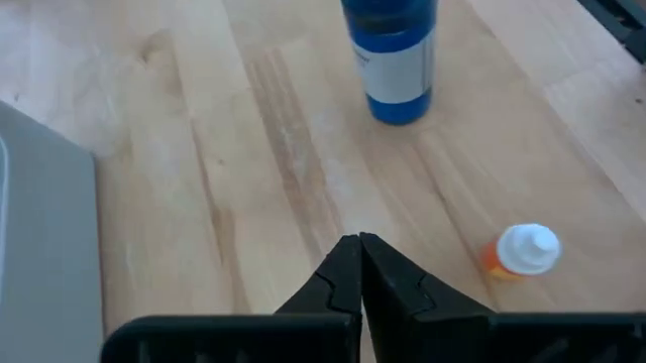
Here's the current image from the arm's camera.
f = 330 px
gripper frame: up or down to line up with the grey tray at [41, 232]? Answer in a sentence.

For pointing at the grey tray at [41, 232], the required vertical shift in the end effector's frame is down.

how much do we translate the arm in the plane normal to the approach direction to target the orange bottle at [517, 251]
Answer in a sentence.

Move 5.3 cm to the right and 0.2 cm down.

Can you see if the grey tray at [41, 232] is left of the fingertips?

yep

